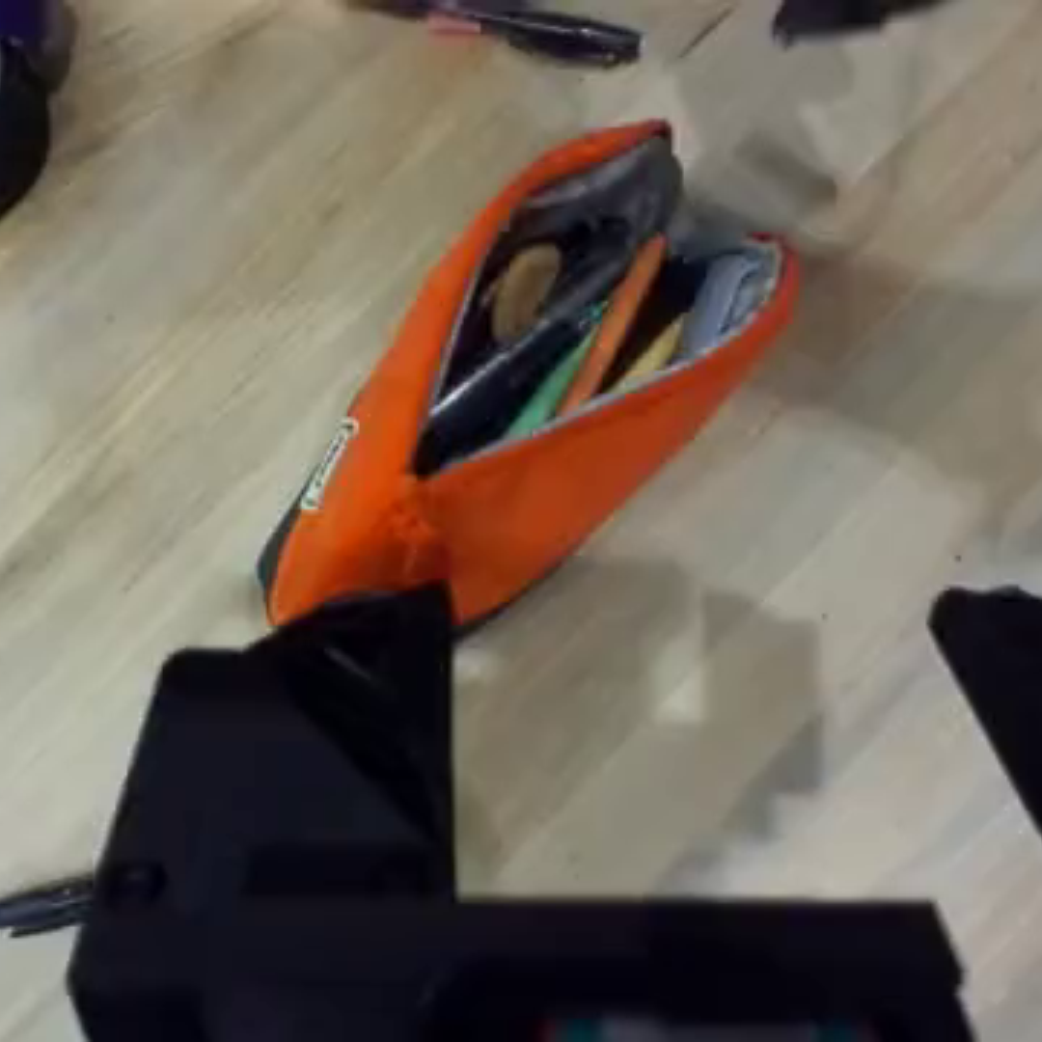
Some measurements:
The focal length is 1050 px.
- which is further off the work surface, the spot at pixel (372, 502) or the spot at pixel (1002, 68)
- the spot at pixel (372, 502)
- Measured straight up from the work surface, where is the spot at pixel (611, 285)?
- 3.2 cm
